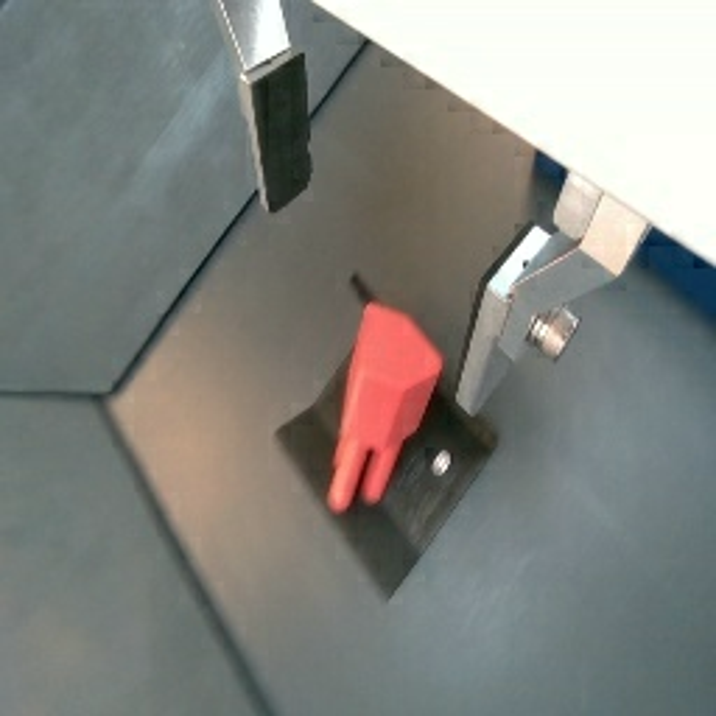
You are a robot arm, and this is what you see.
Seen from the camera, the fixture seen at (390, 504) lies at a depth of 0.32 meters.
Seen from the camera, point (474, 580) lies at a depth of 0.31 meters.
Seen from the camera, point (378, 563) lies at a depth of 0.29 meters.
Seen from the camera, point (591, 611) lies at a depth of 0.28 meters.
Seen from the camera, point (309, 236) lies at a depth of 0.39 meters.
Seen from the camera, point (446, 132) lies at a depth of 0.37 meters.
